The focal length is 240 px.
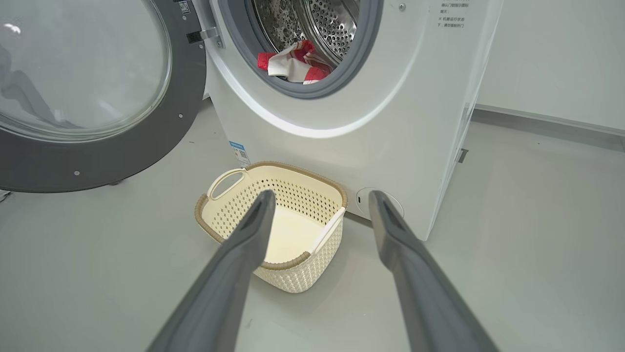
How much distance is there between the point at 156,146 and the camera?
1.518 ft

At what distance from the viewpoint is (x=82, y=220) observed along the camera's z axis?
0.699 meters

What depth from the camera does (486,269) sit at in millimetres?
462

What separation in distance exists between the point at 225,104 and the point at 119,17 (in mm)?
247

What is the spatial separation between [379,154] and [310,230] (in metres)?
0.256

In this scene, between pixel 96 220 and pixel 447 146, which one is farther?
pixel 96 220

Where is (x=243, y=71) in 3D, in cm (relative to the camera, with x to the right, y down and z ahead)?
(-14.7, -26.2, 50.9)

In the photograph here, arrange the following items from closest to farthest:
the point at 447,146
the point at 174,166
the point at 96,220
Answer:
the point at 447,146 < the point at 96,220 < the point at 174,166

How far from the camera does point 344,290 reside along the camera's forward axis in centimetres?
46.3

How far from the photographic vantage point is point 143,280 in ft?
1.711

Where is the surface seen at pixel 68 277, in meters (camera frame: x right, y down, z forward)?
(-0.580, 0.201, 0.541)

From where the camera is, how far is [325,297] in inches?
17.89

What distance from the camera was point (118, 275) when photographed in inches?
21.12

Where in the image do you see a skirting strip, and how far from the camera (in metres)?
(537, 122), 0.770 metres

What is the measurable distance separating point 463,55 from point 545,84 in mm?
644

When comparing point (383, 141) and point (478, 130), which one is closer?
point (383, 141)

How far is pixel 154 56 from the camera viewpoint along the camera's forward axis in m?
0.415

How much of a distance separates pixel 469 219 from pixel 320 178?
0.369 m

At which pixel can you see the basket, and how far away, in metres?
(293,169), 0.547 metres
